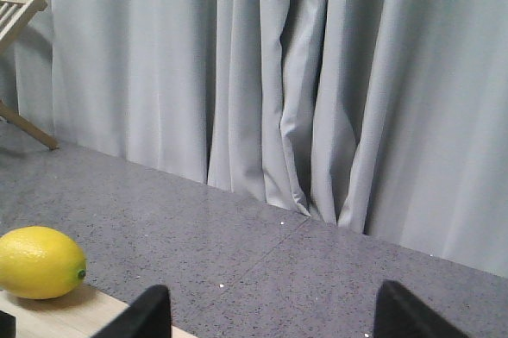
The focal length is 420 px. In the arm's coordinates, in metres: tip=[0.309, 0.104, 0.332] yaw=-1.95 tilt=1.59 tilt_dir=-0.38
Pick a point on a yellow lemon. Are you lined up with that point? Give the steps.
Yellow lemon: pixel (43, 265)
Where the gripper would land if lowered straight down: below the image
Error right in the image ≈ -0.192 m
Error up in the image ≈ 0.224 m
Image right, in the arm's axes = (cos(yaw), sin(yaw)) = (cos(-1.95), sin(-1.95)) = (-0.370, -0.929)
Image up, in the arm's axes = (-sin(yaw), cos(yaw)) = (0.929, -0.370)
Move = error right × image right + error up × image up = -0.192 × (-0.370, -0.929) + 0.224 × (0.929, -0.370) = (0.279, 0.095) m
Goal = tip + move = (0.309, 0.104) + (0.279, 0.095) = (0.588, 0.199) m
Length of the move = √(0.279² + 0.095²) = 0.295 m
Lined up (within 0.02 m)? 0.295 ≥ 0.02, so no
